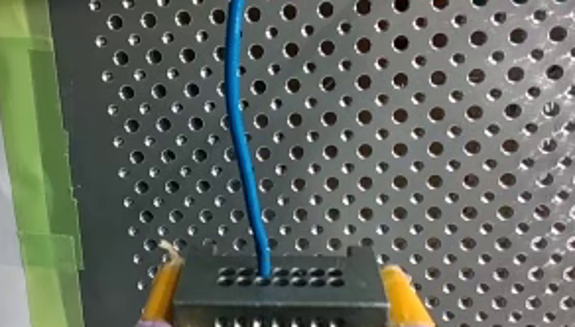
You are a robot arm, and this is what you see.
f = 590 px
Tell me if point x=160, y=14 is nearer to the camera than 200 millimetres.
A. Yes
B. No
B. No
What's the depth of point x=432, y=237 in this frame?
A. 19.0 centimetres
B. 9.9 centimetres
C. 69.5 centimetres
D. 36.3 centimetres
D. 36.3 centimetres
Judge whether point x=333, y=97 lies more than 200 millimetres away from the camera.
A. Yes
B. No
A. Yes
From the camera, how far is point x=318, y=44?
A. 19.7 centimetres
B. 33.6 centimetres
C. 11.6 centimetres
B. 33.6 centimetres
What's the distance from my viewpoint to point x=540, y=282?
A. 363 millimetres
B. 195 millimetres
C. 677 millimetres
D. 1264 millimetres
A. 363 millimetres
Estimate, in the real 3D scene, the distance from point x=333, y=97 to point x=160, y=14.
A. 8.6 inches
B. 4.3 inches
B. 4.3 inches
